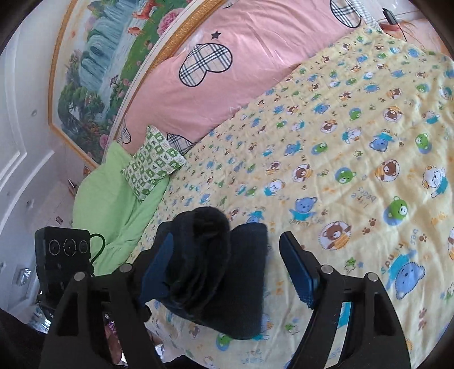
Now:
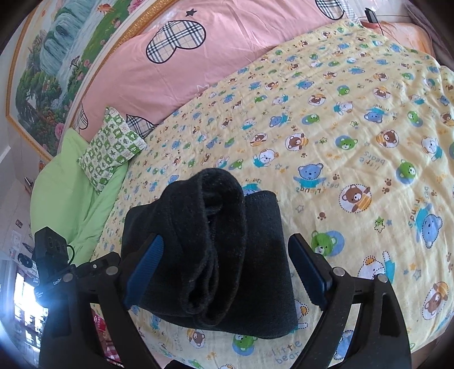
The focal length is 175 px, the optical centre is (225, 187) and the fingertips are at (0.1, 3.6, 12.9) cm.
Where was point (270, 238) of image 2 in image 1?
[247, 262]
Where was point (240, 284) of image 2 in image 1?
[219, 292]
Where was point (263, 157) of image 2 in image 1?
[272, 186]
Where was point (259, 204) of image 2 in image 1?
[246, 234]
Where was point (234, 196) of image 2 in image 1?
[222, 227]
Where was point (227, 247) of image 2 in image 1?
[214, 263]
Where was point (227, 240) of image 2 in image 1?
[214, 259]
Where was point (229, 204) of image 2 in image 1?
[221, 232]
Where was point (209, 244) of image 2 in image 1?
[199, 259]
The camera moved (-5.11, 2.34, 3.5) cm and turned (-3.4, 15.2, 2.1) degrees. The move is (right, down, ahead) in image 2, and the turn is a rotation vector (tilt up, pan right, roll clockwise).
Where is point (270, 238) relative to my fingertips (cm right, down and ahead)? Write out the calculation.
Match in image 1: (247, 262)
Lens distortion: small
With the camera's turn undone = (247, 262) rotated by (3.4, -15.2, -2.1) degrees = (203, 250)
Disparity in x = 203 - 270 = -67 px
Pixels from centre = 203 - 225 = -22 px
Depth = (focal length * move right - pixels from centre * move ahead) / disparity = (175 * (-5.11) - (-22) * 3.5) / (-67) = (-894.25 - (-77)) / (-67) = -817.25 / (-67) = 12.2 cm
Right of the camera ≈ 3.3 cm
Down from the camera ≈ 3.8 cm
From the fingertips = (right, down, depth) - fingertips = (3.3, 3.8, 12.2) - (0.1, 3.6, 12.9) = (3.2, 0.2, -0.7) cm
Would closing now pinch that exact spot? maybe
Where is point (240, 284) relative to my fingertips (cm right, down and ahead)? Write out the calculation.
Match in image 1: (219, 292)
Lens distortion: noticeable, but triangulation still works here
With the camera's turn undone = (219, 292) rotated by (3.4, -15.2, -2.1) degrees = (176, 283)
Disparity in x = 176 - 240 = -64 px
Pixels from centre = 176 - 225 = -49 px
Depth = (focal length * move right - pixels from centre * move ahead) / disparity = (175 * (-5.11) - (-49) * 3.5) / (-64) = (-894.25 - (-171.5)) / (-64) = -722.75 / (-64) = 11.3 cm
Right of the camera ≈ 1.1 cm
Down from the camera ≈ 7.1 cm
From the fingertips = (right, down, depth) - fingertips = (1.1, 7.1, 11.3) - (0.1, 3.6, 12.9) = (1.0, 3.5, -1.6) cm
Would closing now pinch that exact spot? no
